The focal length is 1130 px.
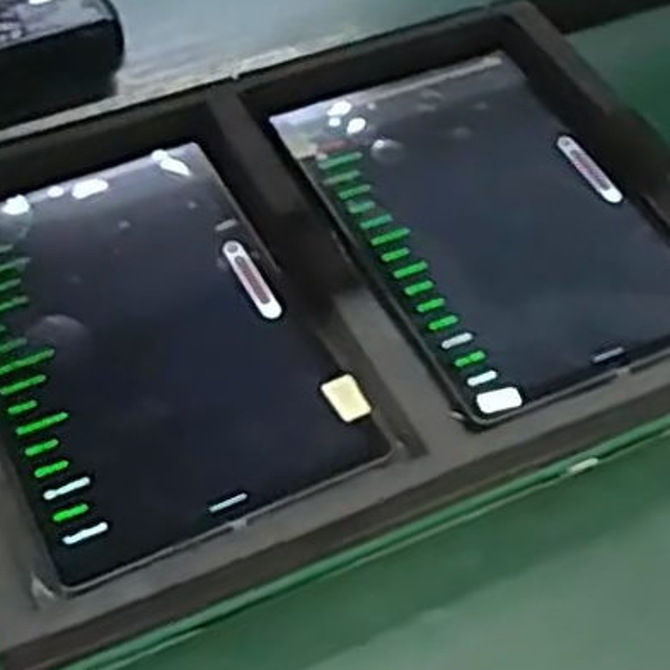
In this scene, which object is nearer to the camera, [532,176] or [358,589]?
[358,589]

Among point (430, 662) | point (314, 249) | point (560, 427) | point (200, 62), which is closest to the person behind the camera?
point (430, 662)

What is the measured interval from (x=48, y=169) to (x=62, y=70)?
10.2 centimetres

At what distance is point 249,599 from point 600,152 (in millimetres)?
341

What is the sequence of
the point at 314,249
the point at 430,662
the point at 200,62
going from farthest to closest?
the point at 200,62 → the point at 314,249 → the point at 430,662

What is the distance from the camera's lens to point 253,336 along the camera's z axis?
57.4 centimetres

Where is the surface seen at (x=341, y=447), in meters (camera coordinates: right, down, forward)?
(0.003, 0.054, 0.533)

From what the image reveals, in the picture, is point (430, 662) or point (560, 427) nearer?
point (430, 662)

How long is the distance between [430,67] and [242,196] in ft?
0.548

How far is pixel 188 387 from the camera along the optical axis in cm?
55.6

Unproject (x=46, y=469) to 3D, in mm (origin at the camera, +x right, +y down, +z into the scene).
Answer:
(-134, 62, 518)

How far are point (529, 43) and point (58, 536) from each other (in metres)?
0.424

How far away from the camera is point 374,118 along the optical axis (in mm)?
683

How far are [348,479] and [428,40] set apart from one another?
13.35 inches

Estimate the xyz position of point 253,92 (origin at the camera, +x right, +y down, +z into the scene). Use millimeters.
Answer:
(-50, -147, 698)

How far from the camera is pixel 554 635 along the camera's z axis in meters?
0.477

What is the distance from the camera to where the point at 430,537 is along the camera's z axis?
0.506m

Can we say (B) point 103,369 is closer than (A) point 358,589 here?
No

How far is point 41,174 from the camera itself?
653mm

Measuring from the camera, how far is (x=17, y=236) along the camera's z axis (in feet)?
2.038

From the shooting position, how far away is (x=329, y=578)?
495 millimetres

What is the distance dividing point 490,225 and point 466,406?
0.129 meters

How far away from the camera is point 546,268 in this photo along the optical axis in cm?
60.9
